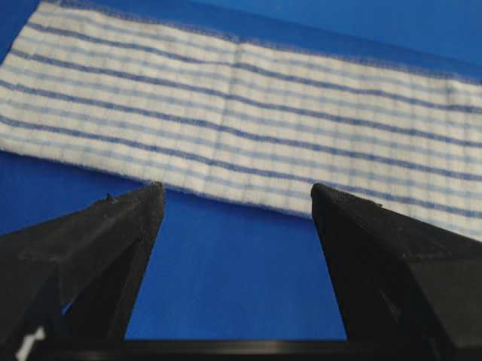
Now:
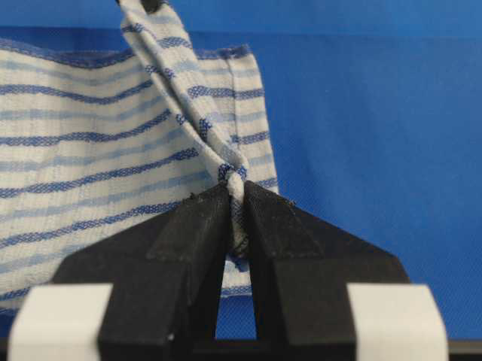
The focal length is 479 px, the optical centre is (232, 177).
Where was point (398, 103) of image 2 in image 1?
out of view
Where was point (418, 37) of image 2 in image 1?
out of view
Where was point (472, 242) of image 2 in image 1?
on the gripper
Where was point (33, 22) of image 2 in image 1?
[338, 28]
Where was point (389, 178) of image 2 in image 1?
out of view
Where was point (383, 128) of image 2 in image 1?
out of view
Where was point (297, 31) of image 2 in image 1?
out of view
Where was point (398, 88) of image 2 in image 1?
out of view
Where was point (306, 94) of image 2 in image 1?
out of view
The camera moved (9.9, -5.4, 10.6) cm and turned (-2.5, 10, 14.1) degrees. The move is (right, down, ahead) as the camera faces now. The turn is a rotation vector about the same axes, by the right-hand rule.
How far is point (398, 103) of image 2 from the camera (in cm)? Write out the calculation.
In image 1: out of view, so can't triangulate
Depth by eye ~ 28.3 cm
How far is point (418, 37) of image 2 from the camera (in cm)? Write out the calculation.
In image 1: out of view, so can't triangulate
Depth by eye ~ 30.6 cm
